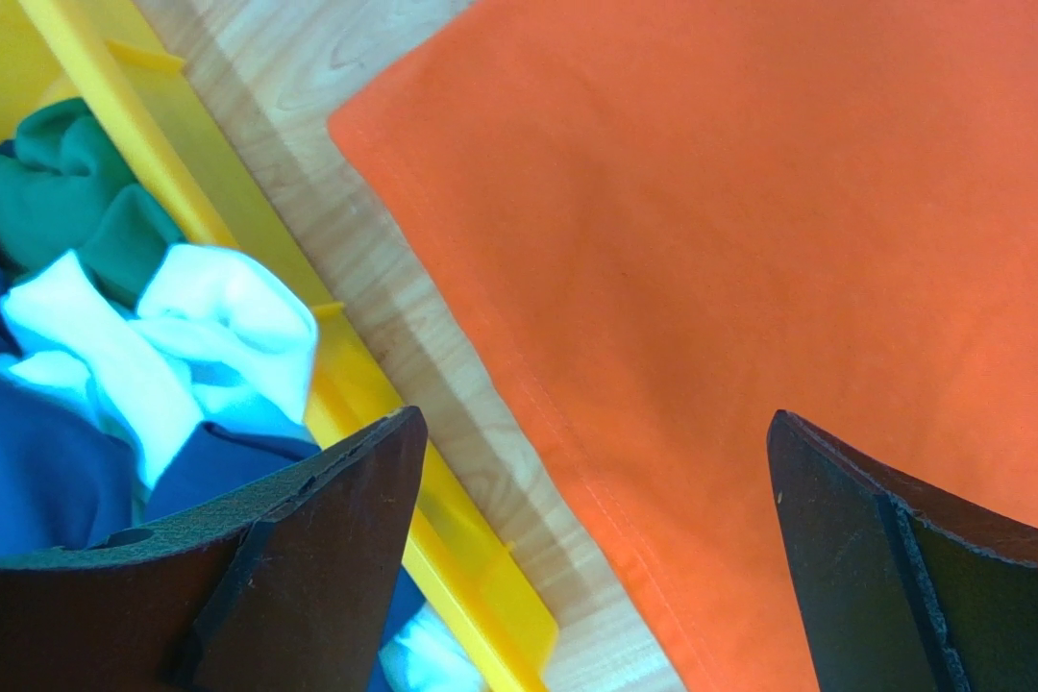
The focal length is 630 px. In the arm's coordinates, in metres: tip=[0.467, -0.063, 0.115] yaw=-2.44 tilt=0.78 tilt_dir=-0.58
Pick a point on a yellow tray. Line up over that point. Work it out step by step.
Yellow tray: pixel (63, 49)
Going straight down, the gripper lands at: (668, 366)
Gap right in the picture: about -0.200 m
Gap up in the picture: about 0.112 m
Picture right, in the arm's axes = (cos(yaw), sin(yaw)) = (cos(-2.44), sin(-2.44)) = (-0.764, -0.645)
Picture up, in the arm's axes = (-sin(yaw), cos(yaw)) = (0.645, -0.764)
Move = gap right * picture right + gap up * picture up = -0.200 * (-0.764, -0.645) + 0.112 * (0.645, -0.764) = (0.225, 0.043) m
Goal = tip + move = (0.467, -0.063) + (0.225, 0.043) = (0.692, -0.020) m
Distance to move = sqrt(0.225^2 + 0.043^2) = 0.229 m
Already lined up (within 0.02 m)? 0.229 >= 0.02, so no
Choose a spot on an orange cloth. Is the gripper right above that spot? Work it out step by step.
Orange cloth: pixel (832, 210)
Going straight down, the gripper lands at: (668, 366)
Gap right in the picture: about 0.057 m
Gap up in the picture: about 0.059 m
Picture right, in the arm's axes = (cos(yaw), sin(yaw)) = (cos(-2.44), sin(-2.44)) = (-0.764, -0.645)
Picture up, in the arm's axes = (-sin(yaw), cos(yaw)) = (0.645, -0.764)
Move = gap right * picture right + gap up * picture up = 0.057 * (-0.764, -0.645) + 0.059 * (0.645, -0.764) = (-0.005, -0.082) m
Goal = tip + move = (0.467, -0.063) + (-0.005, -0.082) = (0.462, -0.145) m
Distance to move = sqrt((-0.005)^2 + (-0.082)^2) = 0.082 m
Lined up (within 0.02 m)? 0.082 >= 0.02, so no
